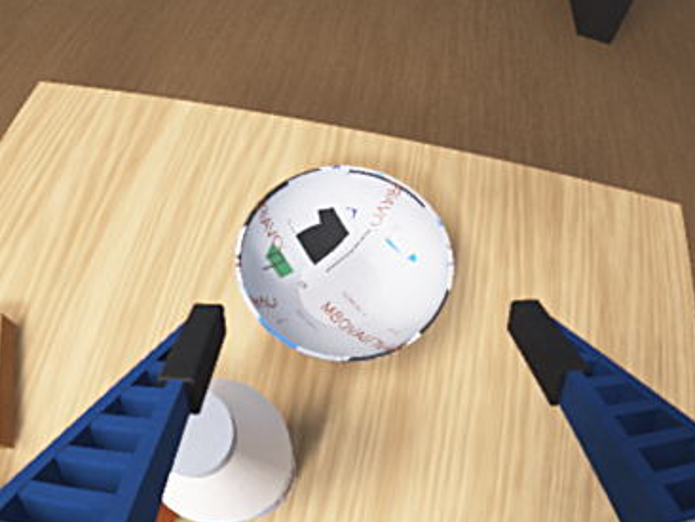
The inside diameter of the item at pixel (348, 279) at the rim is 137 mm.
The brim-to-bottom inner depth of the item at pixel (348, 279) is 52 mm.
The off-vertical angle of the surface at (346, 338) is 48°.
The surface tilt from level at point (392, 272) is 39°.
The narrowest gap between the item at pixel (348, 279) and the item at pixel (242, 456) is 44 mm.
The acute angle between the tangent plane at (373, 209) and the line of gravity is 38°.
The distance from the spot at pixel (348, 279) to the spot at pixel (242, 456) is 222 mm.
